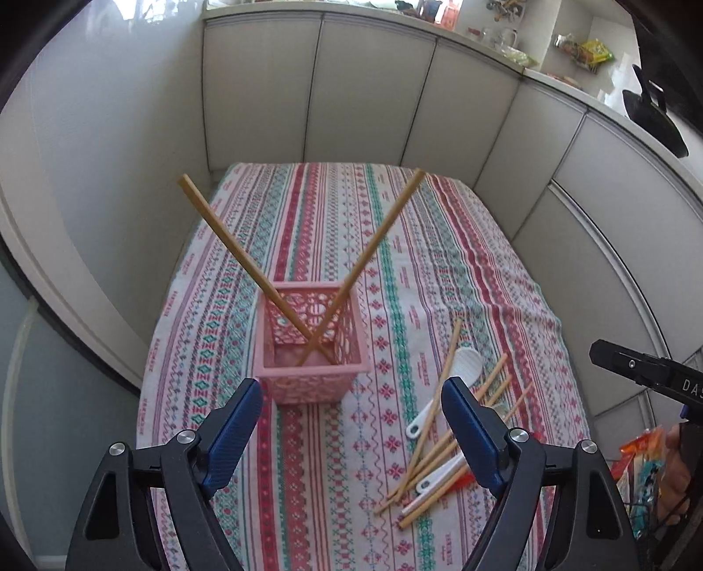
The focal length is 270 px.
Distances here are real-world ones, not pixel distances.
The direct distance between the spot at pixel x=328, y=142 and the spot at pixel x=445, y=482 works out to 108.8 centimeters.
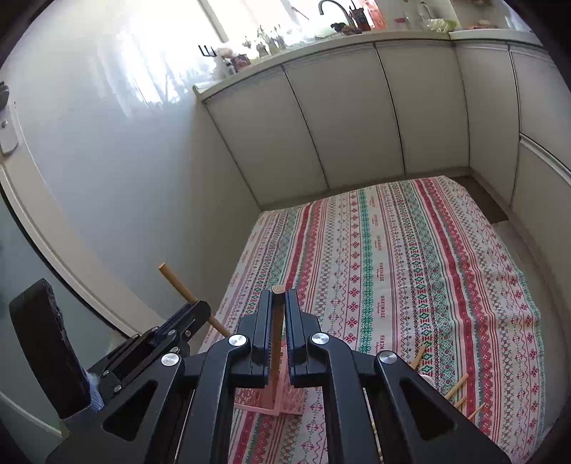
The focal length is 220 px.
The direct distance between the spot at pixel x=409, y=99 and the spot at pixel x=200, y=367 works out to 106.6 centimeters.
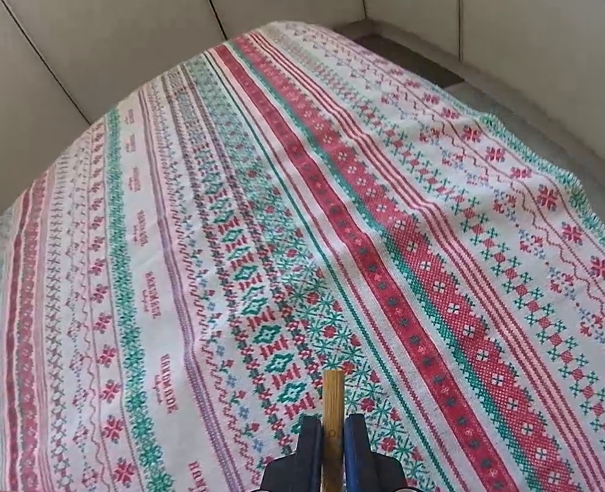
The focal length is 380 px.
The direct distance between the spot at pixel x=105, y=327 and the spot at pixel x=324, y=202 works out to 18.1 centimeters.
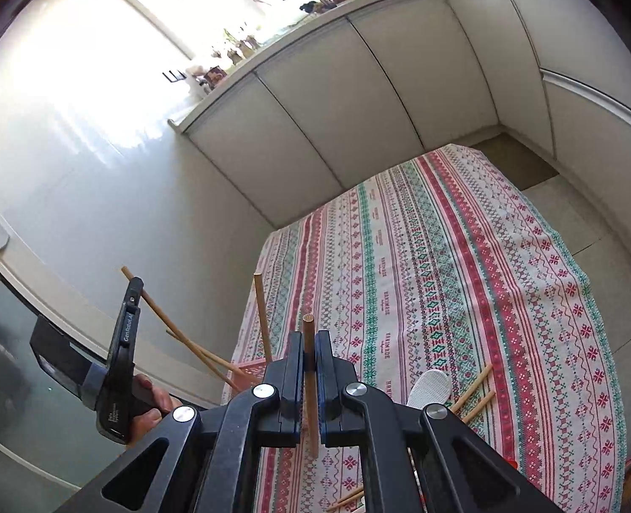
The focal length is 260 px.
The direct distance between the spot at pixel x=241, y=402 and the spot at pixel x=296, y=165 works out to 108.4 centimeters.
